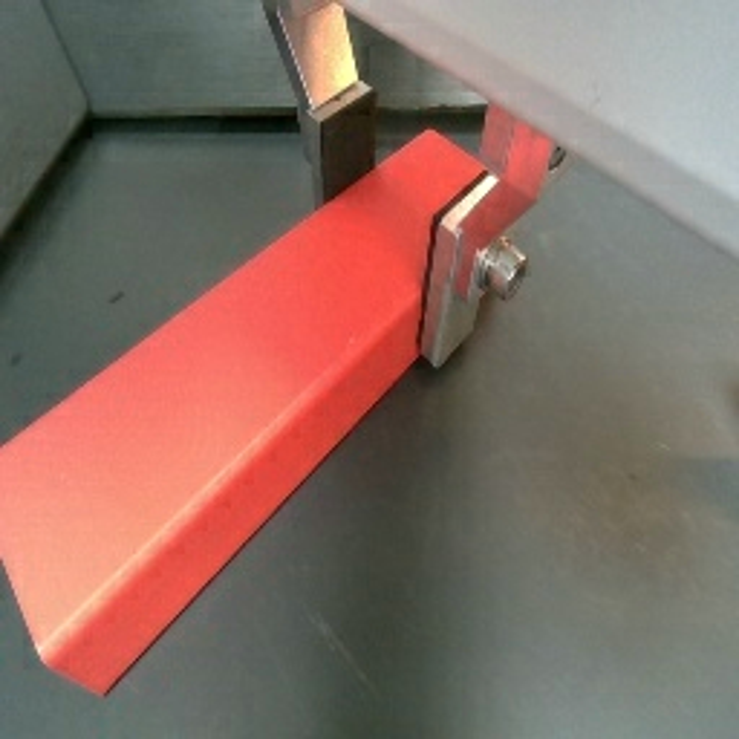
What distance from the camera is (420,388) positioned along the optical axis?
0.455 ft

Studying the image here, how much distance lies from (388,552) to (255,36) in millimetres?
189

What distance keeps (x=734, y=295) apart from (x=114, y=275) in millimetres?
223

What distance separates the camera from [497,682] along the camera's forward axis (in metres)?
0.10

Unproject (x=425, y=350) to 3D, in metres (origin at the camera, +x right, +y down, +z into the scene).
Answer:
(0.020, -0.005, 0.137)

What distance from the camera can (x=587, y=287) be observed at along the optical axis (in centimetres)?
16.0

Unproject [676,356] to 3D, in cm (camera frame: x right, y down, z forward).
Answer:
(10.1, -0.4, 14.3)

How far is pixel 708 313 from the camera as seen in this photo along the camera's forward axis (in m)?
0.15

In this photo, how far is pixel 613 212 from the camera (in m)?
0.18

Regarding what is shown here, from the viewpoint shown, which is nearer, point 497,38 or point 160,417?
point 497,38

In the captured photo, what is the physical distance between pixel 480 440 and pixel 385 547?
37 mm

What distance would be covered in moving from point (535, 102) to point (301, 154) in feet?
0.53

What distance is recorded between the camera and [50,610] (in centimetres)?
9.2

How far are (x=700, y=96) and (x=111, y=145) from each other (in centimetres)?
23.7

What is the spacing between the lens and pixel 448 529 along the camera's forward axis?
11.6 centimetres

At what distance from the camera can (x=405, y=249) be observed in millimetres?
146

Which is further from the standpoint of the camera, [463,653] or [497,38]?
[463,653]

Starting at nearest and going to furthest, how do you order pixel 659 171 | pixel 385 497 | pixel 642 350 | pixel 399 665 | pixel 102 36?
pixel 659 171 < pixel 399 665 < pixel 385 497 < pixel 642 350 < pixel 102 36

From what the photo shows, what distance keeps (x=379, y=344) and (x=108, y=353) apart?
9.0 cm

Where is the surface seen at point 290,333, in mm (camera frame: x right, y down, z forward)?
(-20, -8, 128)

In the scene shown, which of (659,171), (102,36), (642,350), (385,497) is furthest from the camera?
(102,36)

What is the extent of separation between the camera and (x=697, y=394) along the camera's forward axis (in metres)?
0.14

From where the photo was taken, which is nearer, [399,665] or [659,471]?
[399,665]
